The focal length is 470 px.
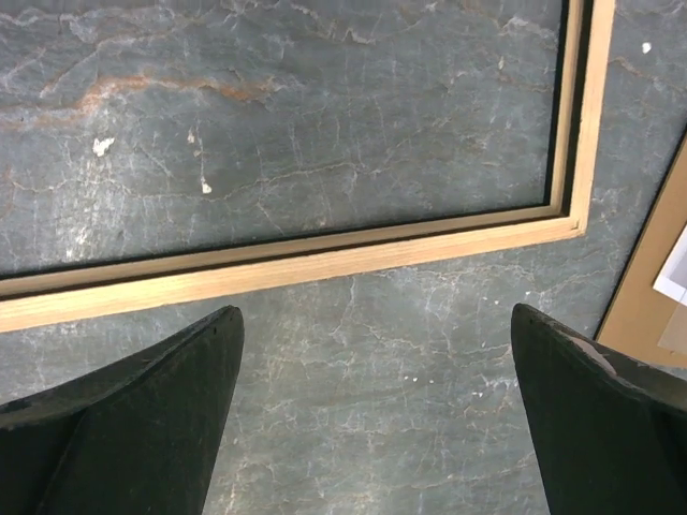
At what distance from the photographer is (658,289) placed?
0.353m

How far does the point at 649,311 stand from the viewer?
0.360 meters

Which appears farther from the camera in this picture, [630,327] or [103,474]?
[630,327]

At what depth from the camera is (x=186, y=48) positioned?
217 mm

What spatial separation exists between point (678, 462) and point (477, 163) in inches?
9.24

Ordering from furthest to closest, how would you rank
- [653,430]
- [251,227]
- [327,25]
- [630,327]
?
[630,327] → [251,227] → [327,25] → [653,430]

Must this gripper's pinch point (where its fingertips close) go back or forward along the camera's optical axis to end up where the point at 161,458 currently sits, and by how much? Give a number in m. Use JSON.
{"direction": "back", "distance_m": 0.052}

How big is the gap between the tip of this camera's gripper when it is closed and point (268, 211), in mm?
122

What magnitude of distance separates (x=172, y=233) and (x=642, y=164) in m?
0.313

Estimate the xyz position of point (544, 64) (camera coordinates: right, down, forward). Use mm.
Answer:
(121, -116, 268)

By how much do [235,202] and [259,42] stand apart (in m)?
0.078

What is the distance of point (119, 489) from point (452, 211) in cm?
23.7

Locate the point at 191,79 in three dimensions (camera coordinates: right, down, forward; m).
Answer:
(-0.070, -0.083, 0.221)

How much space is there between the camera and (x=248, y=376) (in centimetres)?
27.9

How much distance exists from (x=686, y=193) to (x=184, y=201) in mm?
353

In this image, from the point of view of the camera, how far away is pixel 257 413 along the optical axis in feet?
0.948

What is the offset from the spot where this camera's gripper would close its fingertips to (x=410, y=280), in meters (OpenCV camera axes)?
(0.032, -0.005, 0.141)

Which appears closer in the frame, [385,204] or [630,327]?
[385,204]

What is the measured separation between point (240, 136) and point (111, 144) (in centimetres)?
5.8

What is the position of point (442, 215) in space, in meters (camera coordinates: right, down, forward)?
(0.061, -0.026, 0.282)

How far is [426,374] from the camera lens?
31.8 centimetres

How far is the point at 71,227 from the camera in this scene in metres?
0.228

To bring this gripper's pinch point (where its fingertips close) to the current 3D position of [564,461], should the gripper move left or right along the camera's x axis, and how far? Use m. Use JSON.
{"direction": "right", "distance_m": 0.040}

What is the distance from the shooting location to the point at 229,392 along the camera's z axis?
13.9cm

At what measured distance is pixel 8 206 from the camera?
0.714 ft

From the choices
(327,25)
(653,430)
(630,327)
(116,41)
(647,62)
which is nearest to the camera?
(653,430)
